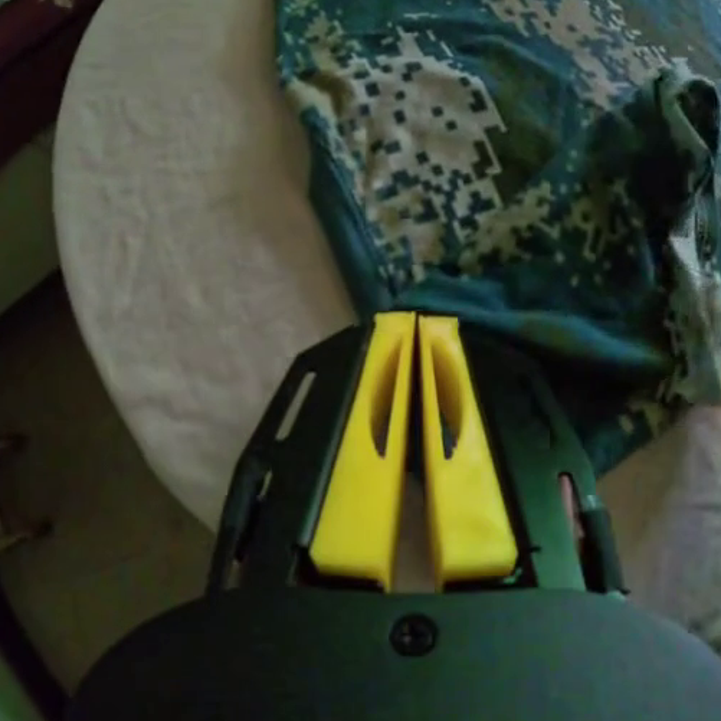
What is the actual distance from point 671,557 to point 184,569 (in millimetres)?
1248

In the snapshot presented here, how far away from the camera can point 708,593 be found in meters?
0.180

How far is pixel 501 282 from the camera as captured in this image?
191mm

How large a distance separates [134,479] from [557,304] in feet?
4.152

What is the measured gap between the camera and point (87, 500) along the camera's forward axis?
1110 millimetres

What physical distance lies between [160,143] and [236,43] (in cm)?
9.4

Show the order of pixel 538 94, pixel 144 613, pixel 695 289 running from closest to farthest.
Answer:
pixel 695 289 < pixel 538 94 < pixel 144 613

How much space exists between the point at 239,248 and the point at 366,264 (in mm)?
74

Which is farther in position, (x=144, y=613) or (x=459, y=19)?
(x=144, y=613)

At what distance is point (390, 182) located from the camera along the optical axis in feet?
0.689

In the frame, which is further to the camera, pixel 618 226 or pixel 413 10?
pixel 413 10

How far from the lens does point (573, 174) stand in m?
0.190

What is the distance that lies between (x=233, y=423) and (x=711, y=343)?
268mm

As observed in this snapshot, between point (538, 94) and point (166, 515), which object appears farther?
point (166, 515)

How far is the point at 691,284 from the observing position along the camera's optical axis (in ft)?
0.564

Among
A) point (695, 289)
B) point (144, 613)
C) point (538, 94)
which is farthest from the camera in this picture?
point (144, 613)

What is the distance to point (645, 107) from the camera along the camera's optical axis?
0.577 ft

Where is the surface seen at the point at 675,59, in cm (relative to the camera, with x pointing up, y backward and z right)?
(24.3, -20.1, 25.1)

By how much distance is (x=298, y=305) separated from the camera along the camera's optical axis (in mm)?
212

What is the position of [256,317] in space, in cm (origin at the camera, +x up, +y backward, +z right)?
(2.2, -21.4, -5.6)

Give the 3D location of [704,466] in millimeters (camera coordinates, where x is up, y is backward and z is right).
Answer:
(-73, -187, 208)

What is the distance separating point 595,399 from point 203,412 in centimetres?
20.7

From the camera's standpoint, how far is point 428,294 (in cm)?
19.1
